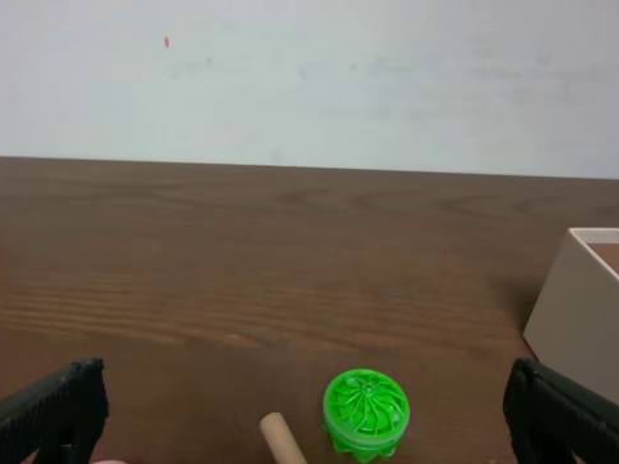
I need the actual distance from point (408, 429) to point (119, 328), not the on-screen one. Somewhere around 0.23 meters.
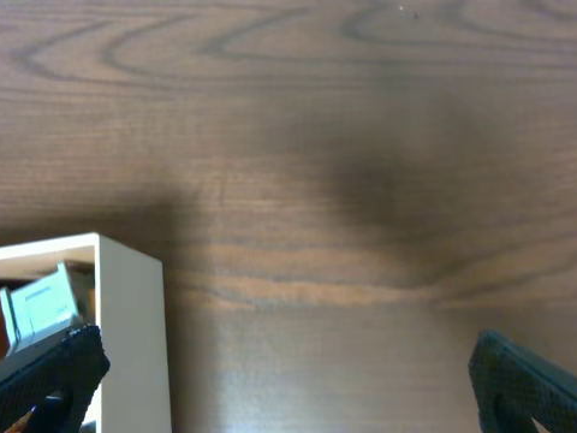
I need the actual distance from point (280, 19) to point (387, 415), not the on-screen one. Somewhere around 0.35 meters.
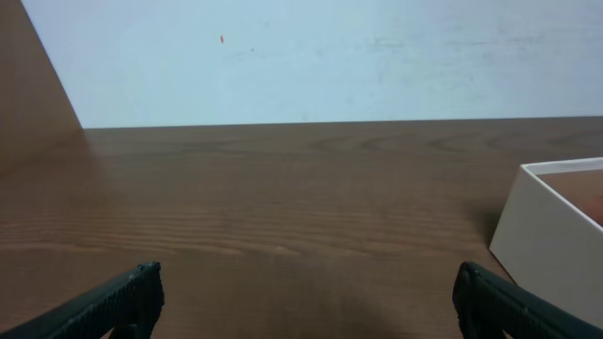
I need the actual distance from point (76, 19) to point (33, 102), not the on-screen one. Somewhere around 0.17 meters.
